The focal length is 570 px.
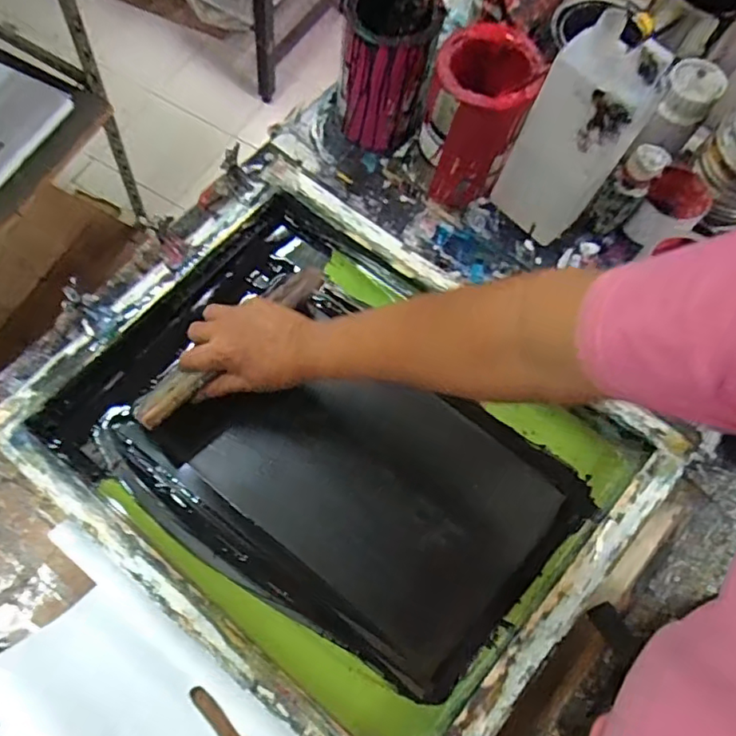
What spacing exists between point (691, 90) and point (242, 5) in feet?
4.864

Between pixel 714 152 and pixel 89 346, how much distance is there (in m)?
0.726

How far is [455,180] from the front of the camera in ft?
2.351

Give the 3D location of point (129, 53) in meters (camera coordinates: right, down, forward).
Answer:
(-0.719, -0.919, 1.781)

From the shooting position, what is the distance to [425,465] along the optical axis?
0.603m

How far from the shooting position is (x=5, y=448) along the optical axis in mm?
537

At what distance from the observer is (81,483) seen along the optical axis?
53.0cm

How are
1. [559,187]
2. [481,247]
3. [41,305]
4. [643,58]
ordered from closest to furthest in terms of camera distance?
1. [643,58]
2. [559,187]
3. [481,247]
4. [41,305]

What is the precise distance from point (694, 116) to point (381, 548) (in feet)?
1.999

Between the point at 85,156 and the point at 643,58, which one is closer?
the point at 643,58

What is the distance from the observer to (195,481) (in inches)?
22.75

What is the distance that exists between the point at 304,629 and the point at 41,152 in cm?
117.5

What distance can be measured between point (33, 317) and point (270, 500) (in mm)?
1375

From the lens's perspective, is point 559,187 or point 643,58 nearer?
point 643,58

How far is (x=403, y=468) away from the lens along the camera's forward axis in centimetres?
59.8

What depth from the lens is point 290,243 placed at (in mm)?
717

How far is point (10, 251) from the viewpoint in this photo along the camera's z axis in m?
1.507

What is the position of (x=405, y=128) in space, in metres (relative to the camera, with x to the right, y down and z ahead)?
(0.040, -0.288, 0.764)

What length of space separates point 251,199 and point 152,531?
1.280 feet

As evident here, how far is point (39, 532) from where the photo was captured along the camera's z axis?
0.548 metres

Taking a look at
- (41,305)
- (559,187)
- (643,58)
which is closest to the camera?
(643,58)

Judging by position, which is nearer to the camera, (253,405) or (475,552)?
(475,552)

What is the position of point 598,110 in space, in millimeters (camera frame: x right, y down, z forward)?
(207, -230, 592)
